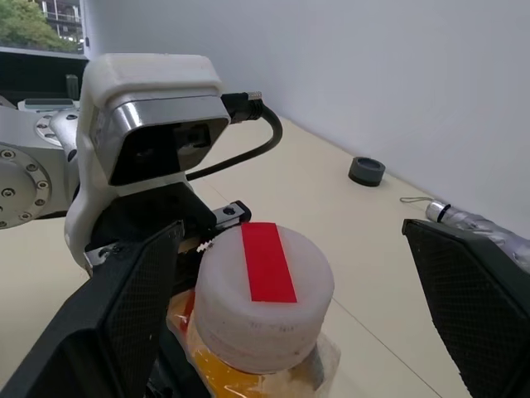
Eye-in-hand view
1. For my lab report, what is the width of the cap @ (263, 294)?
3.7 cm
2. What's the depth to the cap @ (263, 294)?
8.8 cm
